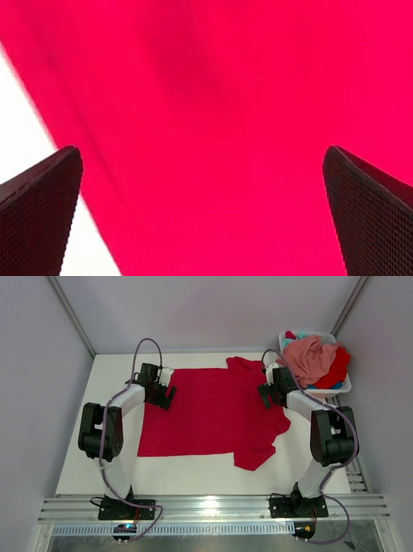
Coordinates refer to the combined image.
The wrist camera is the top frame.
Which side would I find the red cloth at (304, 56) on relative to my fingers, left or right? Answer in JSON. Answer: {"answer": "right"}
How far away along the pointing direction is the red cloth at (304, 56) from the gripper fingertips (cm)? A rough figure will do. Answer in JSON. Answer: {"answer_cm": 6}
